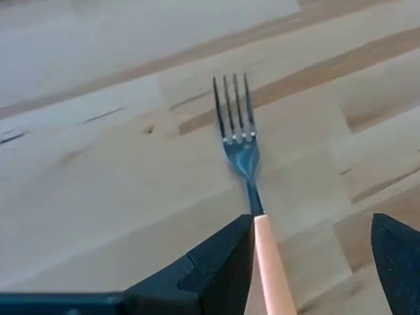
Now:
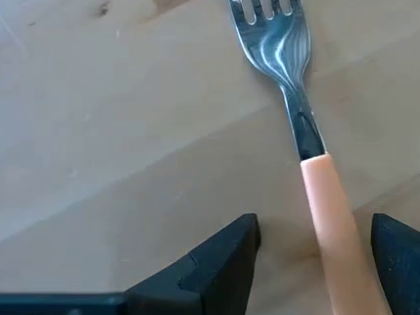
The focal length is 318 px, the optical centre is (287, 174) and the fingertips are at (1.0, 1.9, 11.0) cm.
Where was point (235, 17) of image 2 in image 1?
[222, 139]
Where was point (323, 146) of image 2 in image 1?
[263, 211]
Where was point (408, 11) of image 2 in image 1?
[311, 141]
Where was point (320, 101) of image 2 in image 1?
[263, 185]
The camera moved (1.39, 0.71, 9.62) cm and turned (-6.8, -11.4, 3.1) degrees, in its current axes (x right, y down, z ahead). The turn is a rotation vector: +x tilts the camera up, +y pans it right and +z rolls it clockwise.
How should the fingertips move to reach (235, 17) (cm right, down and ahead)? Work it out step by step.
Same point in image 1: (222, 139)
Lens distortion: small
With the camera's turn undone = (222, 139) rotated by (6.8, 11.4, -3.1) degrees = (283, 103)
Disparity in y = 103 - 17 = 86 px
Pixels from centre = 103 - 174 = -71 px
Depth = (focal length * move down - pixels from centre * move ahead) / disparity = (318 * 0.71 - (-71) * 9.62) / 86 = (225.78 - (-683.02)) / 86 = 908.8 / 86 = 10.6 cm
Right of the camera = (x - centre x) * depth / focal length = (235 - 287) * 10.6 / 318 = -1.7 cm
Down from the camera = (y - centre y) * depth / focal length = (17 - 174) * 10.6 / 318 = -5.2 cm
Offset = (right, down, depth) - fingertips = (-1.7, -5.2, 10.6) - (1.0, 1.9, 11.0) = (-2.7, -7.1, -0.4) cm
If I closed now, would that point be between the fingertips? no
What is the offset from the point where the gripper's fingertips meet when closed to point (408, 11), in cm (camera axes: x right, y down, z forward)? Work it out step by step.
Same point in image 1: (311, 141)
Lens distortion: small
With the camera's turn undone = (311, 141) rotated by (6.8, 11.4, -3.1) degrees = (375, 97)
Disparity in y = 97 - 11 = 86 px
Pixels from centre = 97 - 174 = -77 px
Depth = (focal length * move down - pixels from centre * move ahead) / disparity = (318 * 0.71 - (-77) * 9.62) / 86 = (225.78 - (-740.74)) / 86 = 966.52 / 86 = 11.2 cm
Right of the camera = (x - centre x) * depth / focal length = (408 - 287) * 11.2 / 318 = 4.3 cm
Down from the camera = (y - centre y) * depth / focal length = (11 - 174) * 11.2 / 318 = -5.7 cm
Offset = (right, down, depth) - fingertips = (4.3, -5.7, 11.2) - (1.0, 1.9, 11.0) = (3.3, -7.6, 0.2) cm
If I closed now, would that point be between the fingertips? no
